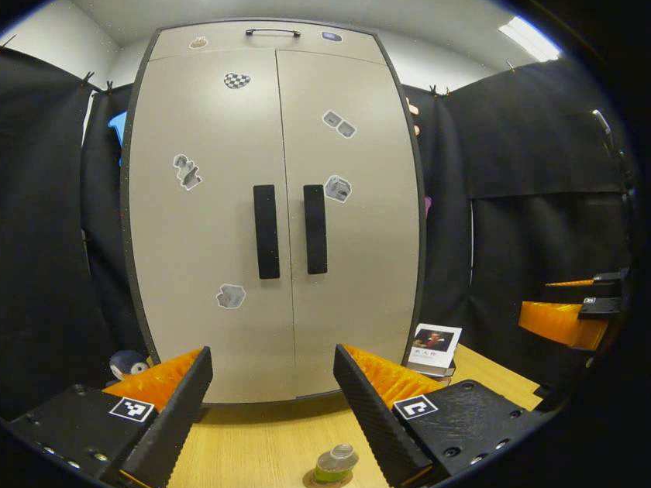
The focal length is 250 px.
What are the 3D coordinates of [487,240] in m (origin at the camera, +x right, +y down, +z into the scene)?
(0.833, -0.018, 1.071)

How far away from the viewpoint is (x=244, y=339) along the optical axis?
358mm

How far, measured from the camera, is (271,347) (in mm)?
375

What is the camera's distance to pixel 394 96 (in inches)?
15.29

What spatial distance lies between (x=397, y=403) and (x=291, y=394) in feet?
1.426

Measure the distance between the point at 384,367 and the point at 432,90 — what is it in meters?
1.475

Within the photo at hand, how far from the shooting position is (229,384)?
362 millimetres

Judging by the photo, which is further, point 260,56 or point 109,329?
point 109,329

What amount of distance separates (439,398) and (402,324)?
415 millimetres

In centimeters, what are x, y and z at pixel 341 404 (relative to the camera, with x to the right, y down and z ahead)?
(6.8, 48.8, 54.5)

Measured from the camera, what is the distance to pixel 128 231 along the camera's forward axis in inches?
11.11

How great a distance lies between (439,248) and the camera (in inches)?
44.03

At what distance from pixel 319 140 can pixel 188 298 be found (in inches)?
13.21

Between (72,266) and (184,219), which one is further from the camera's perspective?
(72,266)

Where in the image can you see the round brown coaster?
(311,483)

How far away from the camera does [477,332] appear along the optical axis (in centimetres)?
114.5

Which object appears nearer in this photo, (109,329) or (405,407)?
(405,407)

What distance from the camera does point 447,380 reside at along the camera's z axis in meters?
0.509
